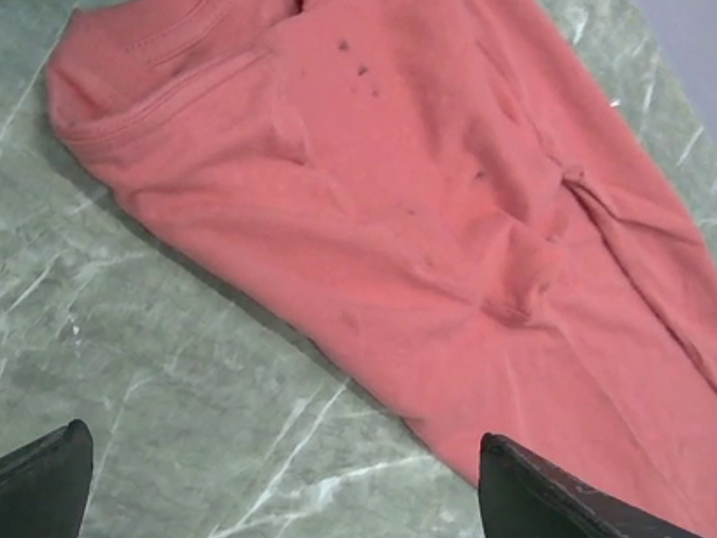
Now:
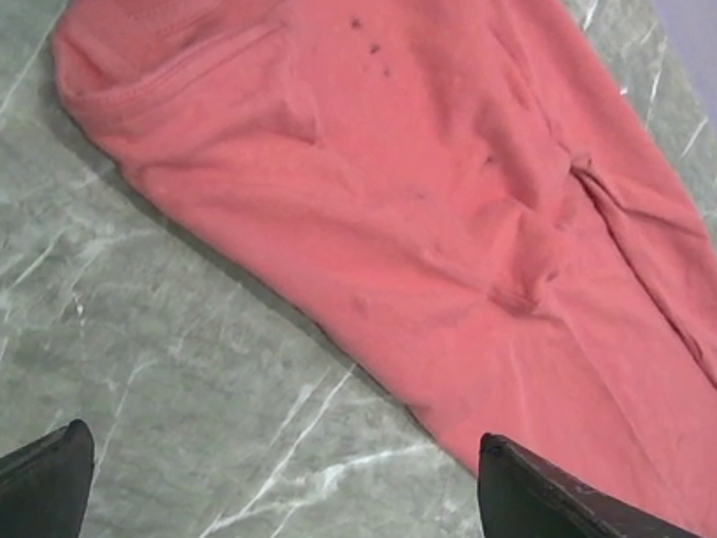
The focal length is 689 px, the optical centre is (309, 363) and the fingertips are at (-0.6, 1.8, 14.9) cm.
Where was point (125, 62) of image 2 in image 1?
[116, 92]
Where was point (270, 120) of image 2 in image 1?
[260, 143]
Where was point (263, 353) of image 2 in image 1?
[257, 369]
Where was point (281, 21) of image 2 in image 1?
[268, 47]
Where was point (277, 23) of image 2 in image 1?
[265, 49]
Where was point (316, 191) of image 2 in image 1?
[306, 211]
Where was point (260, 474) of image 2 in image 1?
[255, 487]
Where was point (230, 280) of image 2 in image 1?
[223, 299]
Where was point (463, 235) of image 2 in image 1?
[454, 249]
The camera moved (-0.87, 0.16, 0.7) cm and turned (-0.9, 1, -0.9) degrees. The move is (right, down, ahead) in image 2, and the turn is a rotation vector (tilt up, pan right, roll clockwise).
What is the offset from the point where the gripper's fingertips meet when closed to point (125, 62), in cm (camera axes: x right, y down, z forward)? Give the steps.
In image 1: (116, 92)
Lens distortion: small
Corrected for the turn = (116, 92) rotated by (0.9, -1, 0.9) degrees = (106, 75)
Parallax in x = 106 − 125 = -19 px
Pixels from centre = 106 − 309 = -203 px
Depth = (focal length × move right − pixels from centre × move ahead) / parallax = (689 × (-0.87) − (-203) × 0.7) / (-19) = (-599.43 − (-142.1)) / (-19) = -457.33 / (-19) = 24.1 cm
Right of the camera ≈ -6.5 cm
Down from the camera ≈ -10.7 cm
Offset = (right, down, depth) − fingertips = (-6.5, -10.7, 24.1) − (-0.6, 1.8, 14.9) = (-5.9, -12.5, 9.2) cm
Between the fingers? no
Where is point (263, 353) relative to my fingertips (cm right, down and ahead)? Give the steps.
In image 1: (257, 369)
Lens distortion: small
Corrected for the turn = (257, 369) rotated by (0.9, -1, 0.9) degrees = (245, 357)
Parallax in x = 245 − 263 = -18 px
Pixels from centre = 245 − 309 = -64 px
Depth = (focal length × move right − pixels from centre × move ahead) / parallax = (689 × (-0.87) − (-64) × 0.7) / (-18) = (-599.43 − (-44.8)) / (-18) = -554.63 / (-18) = 30.8 cm
Right of the camera = (x − centre x) × depth / focal length = (263 − 309) × 30.8 / 689 = -2.1 cm
Down from the camera = (y − centre y) × depth / focal length = (353 − 363) × 30.8 / 689 = -0.4 cm
Offset = (right, down, depth) − fingertips = (-2.1, -0.4, 30.8) − (-0.6, 1.8, 14.9) = (-1.5, -2.2, 15.9) cm
Between the fingers? no
